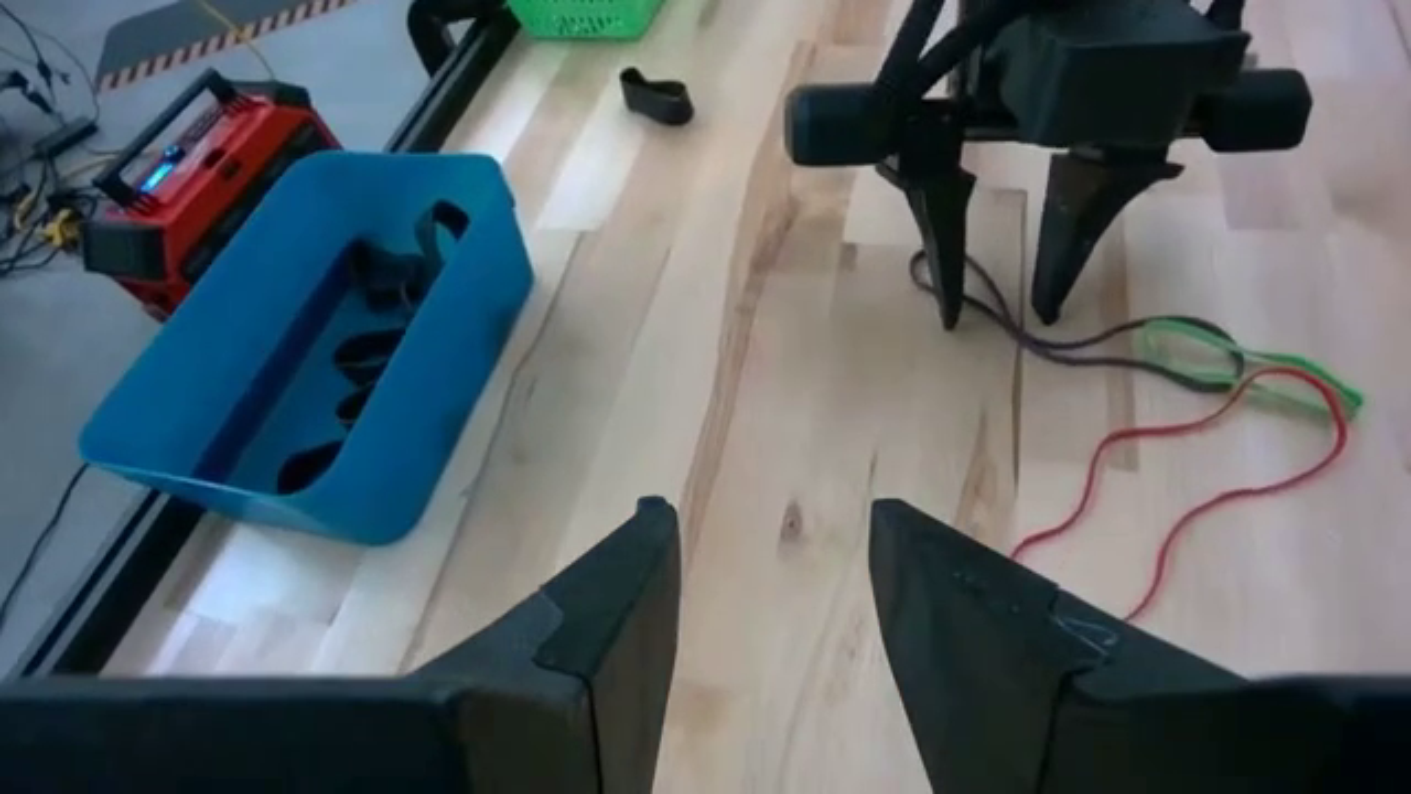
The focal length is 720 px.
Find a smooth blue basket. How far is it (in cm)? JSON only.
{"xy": [217, 406], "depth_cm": 33.9}
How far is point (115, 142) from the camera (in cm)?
226.6
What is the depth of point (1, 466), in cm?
156.3
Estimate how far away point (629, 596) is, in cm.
7.3
